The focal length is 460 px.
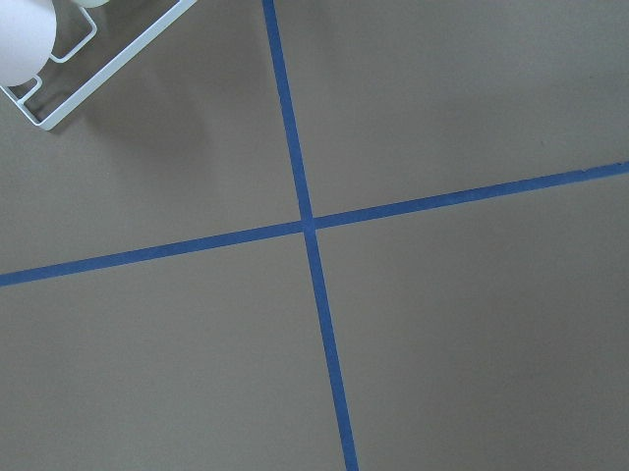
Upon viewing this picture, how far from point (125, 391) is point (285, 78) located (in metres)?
0.285

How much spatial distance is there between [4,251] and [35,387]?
0.114m

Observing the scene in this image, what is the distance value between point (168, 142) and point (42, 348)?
0.196 m

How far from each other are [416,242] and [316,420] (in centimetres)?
16.3

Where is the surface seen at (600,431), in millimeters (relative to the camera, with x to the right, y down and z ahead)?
(227, 154, 361)

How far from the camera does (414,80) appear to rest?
37.5 cm

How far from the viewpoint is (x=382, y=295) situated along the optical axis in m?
0.368

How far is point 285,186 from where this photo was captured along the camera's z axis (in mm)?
372

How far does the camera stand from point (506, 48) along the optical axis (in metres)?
0.376

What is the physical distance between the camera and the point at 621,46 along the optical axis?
375 mm

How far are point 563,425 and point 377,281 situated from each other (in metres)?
0.186

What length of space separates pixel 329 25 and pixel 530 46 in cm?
16.6

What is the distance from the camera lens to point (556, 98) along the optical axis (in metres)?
0.373

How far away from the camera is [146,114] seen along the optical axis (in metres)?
0.377

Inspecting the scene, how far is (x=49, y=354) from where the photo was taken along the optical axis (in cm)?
37.0

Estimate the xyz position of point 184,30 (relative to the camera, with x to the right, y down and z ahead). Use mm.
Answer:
(-108, -172, 379)

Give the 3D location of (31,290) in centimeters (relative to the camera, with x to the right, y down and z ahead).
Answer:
(-23.1, 4.3, 37.2)

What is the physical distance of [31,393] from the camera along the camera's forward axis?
0.369 metres
